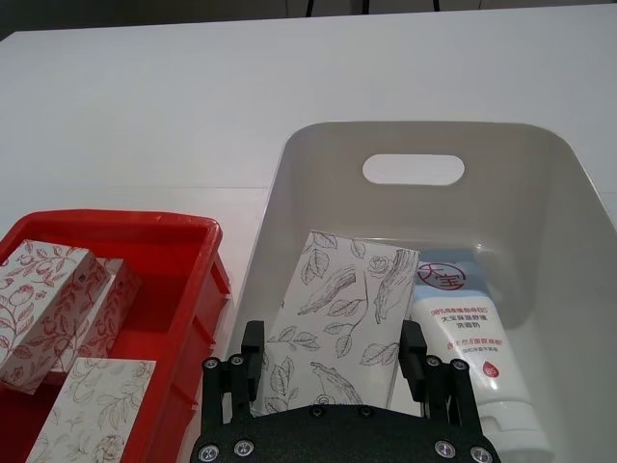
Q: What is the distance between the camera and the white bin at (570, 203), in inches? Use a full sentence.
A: From the lens, the white bin at (570, 203) is about 10.2in away.
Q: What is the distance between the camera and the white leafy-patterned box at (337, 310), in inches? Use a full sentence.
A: From the lens, the white leafy-patterned box at (337, 310) is about 6.7in away.
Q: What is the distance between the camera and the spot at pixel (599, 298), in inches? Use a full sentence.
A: From the lens, the spot at pixel (599, 298) is about 8.9in away.
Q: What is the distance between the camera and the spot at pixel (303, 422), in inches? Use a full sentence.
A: From the lens, the spot at pixel (303, 422) is about 4.3in away.
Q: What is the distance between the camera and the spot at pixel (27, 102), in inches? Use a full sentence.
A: From the lens, the spot at pixel (27, 102) is about 25.2in away.
